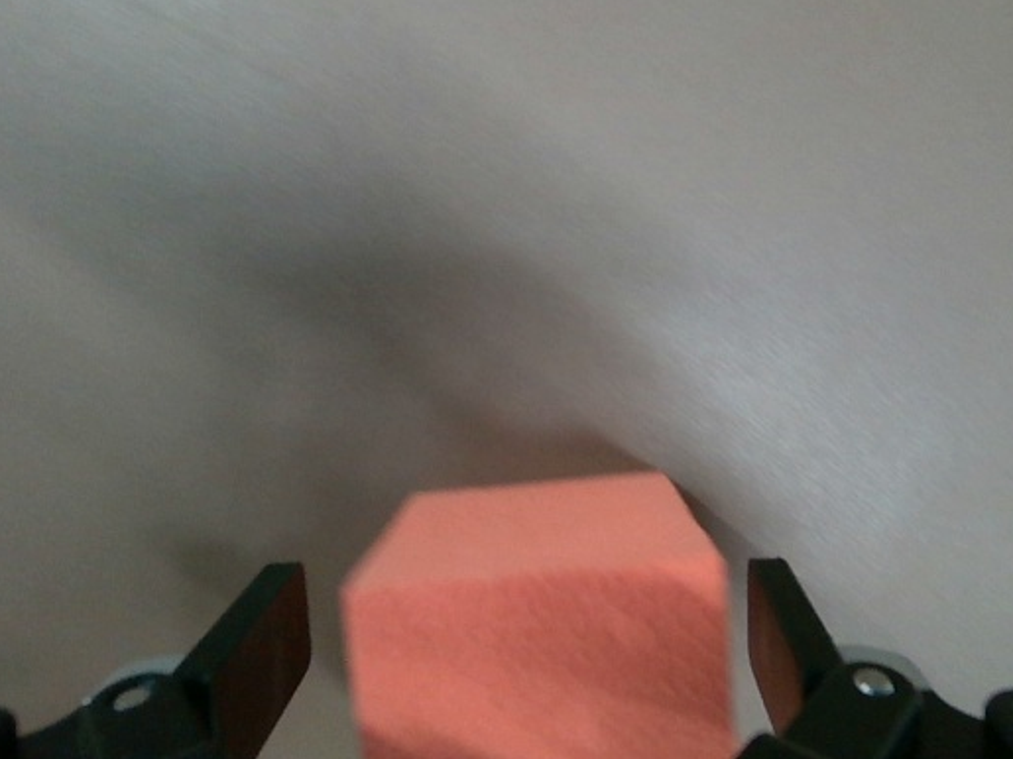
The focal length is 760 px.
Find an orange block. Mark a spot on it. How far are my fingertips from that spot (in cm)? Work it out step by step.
Where the fingertips would meet: pixel (528, 571), depth ≈ 16.4 cm
Orange block: pixel (541, 620), depth ≈ 11.5 cm
Forward = object depth − fingertip depth = 11.5 − 16.4 = -4.9 cm
Right of the fingertips ≈ 0.5 cm
Down from the fingertips ≈ -1.0 cm
Straight-line distance = √(forward² + right² + down²) = √((-4.9)² + 0.5² + (-1.0)²) = 5.0 cm
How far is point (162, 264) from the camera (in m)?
0.18
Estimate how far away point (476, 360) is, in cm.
17.7
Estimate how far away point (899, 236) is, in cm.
18.0
